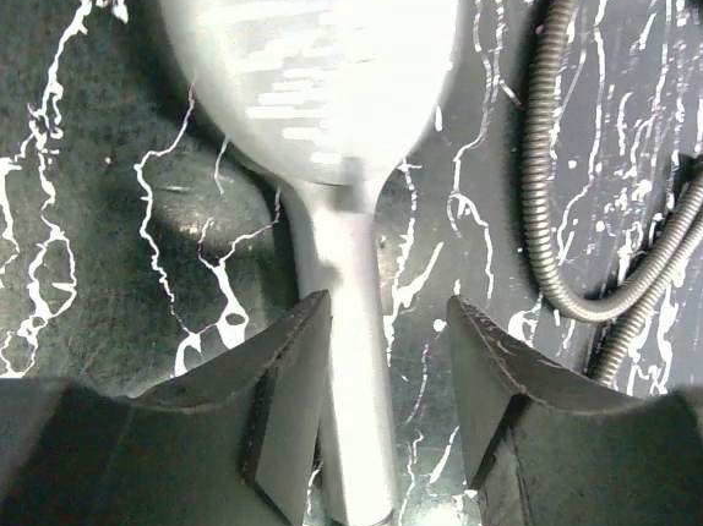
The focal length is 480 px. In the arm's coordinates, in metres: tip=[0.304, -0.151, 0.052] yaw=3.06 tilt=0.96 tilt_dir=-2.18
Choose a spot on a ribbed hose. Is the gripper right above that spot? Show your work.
Ribbed hose: at (701, 203)
Spot straight below the gripper: (345, 293)
Error right in the picture ≈ 0.325 m
Error up in the picture ≈ 0.036 m
Picture right, in the arm's axes = (cos(yaw), sin(yaw)) = (cos(3.06), sin(3.06)) = (-0.997, 0.082)
Picture up, in the arm's axes = (-sin(yaw), cos(yaw)) = (-0.082, -0.997)
Move = error right * picture right + error up * picture up = 0.325 * (-0.997, 0.082) + 0.036 * (-0.082, -0.997) = (-0.327, -0.009) m
Target = tip + move = (0.304, -0.151) + (-0.327, -0.009) = (-0.023, -0.160) m
Length of the move = sqrt((-0.327)^2 + (-0.009)^2) = 0.327 m
Lined up (within 0.02 m)? 0.327 >= 0.02, so no
